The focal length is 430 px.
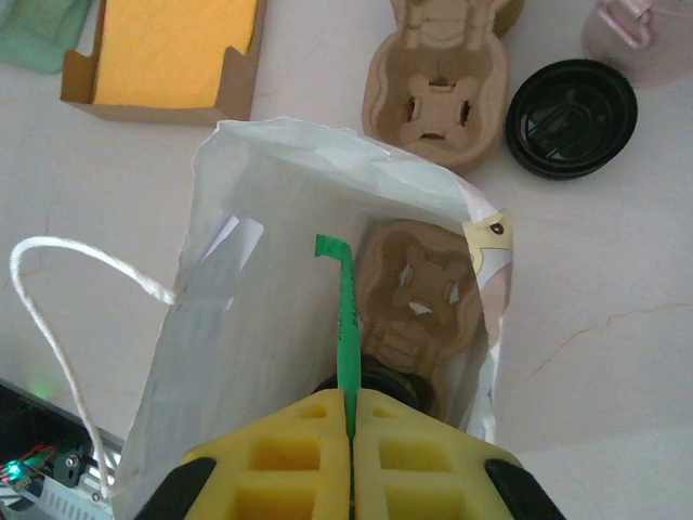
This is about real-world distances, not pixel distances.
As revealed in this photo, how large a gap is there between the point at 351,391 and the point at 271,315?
6.83 inches

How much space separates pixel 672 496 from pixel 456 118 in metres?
0.345

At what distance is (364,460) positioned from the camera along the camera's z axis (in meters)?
0.064

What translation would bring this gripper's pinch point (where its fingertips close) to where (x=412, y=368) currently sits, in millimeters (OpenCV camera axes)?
(56, 58, 264)

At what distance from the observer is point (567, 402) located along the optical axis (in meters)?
0.356

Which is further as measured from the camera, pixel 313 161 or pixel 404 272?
pixel 404 272

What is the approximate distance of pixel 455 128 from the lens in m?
0.353

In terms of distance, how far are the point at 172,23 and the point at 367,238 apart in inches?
13.27

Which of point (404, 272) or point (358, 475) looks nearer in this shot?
point (358, 475)

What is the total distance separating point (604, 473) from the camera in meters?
0.346

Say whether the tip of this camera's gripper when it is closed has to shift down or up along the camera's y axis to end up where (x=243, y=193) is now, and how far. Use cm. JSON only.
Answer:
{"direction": "up", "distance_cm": 6.2}

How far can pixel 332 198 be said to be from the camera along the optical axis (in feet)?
0.924

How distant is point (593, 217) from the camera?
0.355m

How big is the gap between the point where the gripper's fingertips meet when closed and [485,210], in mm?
75

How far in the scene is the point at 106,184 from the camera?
0.513 meters

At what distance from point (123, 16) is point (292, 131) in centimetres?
47.2

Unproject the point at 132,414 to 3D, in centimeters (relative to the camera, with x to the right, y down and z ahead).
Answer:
(-24.5, 17.9, 48.8)

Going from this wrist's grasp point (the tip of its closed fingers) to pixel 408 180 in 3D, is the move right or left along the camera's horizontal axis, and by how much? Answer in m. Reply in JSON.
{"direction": "right", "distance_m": 0.022}

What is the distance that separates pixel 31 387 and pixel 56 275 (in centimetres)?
14.6

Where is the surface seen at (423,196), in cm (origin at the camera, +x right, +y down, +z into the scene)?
(3.1, -2.4, 16.4)

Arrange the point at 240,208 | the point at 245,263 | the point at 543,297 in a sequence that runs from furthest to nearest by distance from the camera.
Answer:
1. the point at 543,297
2. the point at 245,263
3. the point at 240,208

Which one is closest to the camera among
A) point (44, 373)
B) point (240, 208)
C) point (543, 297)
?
point (240, 208)

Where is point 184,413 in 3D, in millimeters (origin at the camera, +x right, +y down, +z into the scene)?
(-72, 69, 191)

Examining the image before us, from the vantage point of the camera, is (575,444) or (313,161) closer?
(313,161)

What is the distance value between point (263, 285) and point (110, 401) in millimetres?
384

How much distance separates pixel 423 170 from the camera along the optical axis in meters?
0.141

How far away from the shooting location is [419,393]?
1.173ft
